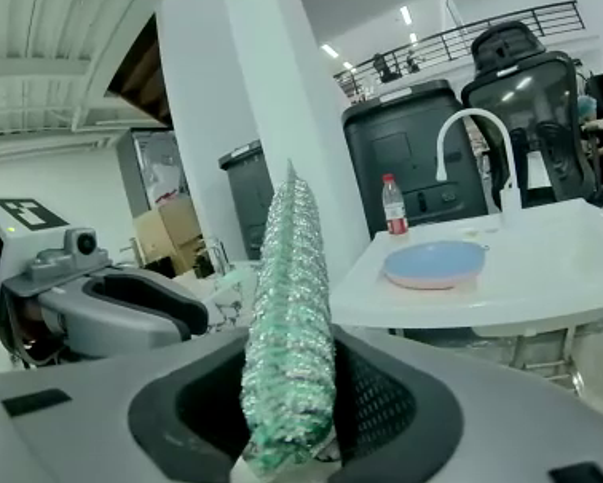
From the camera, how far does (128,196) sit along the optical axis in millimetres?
2126

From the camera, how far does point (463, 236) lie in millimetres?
654

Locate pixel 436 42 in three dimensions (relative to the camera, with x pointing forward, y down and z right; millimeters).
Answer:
(3993, -4476, 3177)

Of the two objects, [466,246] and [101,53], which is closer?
[466,246]

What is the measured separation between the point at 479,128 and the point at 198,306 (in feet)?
4.404

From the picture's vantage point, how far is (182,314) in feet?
0.556

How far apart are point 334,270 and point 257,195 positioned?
2.269 feet

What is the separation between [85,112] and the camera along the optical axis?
2.086 m

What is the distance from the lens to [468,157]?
2.802 ft

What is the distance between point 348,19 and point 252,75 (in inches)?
228.34

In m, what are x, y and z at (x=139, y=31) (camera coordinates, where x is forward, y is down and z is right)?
(1.291, -1.682, -1.346)

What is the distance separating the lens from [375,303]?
0.491 m

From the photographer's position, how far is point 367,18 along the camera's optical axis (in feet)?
13.387

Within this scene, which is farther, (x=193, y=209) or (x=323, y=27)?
(x=323, y=27)

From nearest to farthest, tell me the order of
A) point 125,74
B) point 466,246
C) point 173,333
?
point 173,333, point 466,246, point 125,74

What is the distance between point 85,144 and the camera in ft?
8.832

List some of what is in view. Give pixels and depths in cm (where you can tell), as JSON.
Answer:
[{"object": "white sink table", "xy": [567, 260]}, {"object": "blue plate", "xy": [433, 263], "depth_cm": 60.4}, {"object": "white curved faucet", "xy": [512, 200], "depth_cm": 54.6}, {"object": "red-capped bottle", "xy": [396, 206], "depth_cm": 72.1}, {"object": "green mesh scrubber", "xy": [289, 308]}]

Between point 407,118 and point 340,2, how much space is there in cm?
538.7
